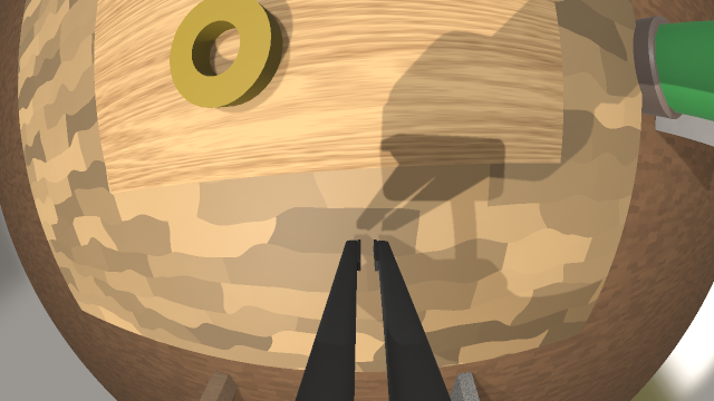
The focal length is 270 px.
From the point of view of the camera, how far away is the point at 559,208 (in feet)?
0.500

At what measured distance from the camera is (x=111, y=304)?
226 millimetres

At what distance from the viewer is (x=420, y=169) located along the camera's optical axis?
0.150 metres

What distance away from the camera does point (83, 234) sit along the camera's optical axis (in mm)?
189

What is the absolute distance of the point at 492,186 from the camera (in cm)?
15.0

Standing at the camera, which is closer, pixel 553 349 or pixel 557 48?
pixel 557 48

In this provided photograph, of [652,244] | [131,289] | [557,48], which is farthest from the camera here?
[652,244]

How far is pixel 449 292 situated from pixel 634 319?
2.218 metres

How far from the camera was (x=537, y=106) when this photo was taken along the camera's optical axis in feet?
0.428

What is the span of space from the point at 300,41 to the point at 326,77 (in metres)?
0.026

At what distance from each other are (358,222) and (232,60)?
4.96 inches

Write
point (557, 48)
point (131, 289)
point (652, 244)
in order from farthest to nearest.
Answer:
point (652, 244) → point (131, 289) → point (557, 48)

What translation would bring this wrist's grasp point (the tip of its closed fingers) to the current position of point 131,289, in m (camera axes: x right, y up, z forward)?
(-0.253, -0.072, 0.054)

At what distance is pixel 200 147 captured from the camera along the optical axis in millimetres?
150

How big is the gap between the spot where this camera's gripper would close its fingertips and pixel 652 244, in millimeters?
1781

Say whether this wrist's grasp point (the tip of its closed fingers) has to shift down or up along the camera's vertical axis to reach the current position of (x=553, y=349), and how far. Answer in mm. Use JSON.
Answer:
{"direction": "down", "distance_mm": 821}

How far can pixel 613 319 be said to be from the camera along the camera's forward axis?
0.992 m

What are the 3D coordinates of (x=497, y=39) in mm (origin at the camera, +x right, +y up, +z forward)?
(81, 93, 119)

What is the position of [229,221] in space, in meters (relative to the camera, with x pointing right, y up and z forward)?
(-0.087, -0.014, 0.168)

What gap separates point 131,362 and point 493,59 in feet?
9.519

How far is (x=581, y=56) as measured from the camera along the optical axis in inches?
4.51

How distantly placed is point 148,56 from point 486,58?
0.729 feet

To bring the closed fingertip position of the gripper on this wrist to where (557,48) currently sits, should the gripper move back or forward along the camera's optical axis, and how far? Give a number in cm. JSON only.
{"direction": "back", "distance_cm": 3.7}

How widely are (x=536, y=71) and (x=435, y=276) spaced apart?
15.1 cm

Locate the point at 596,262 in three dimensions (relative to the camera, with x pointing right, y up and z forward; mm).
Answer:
(215, -56, 167)

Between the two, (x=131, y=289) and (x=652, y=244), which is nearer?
(x=131, y=289)
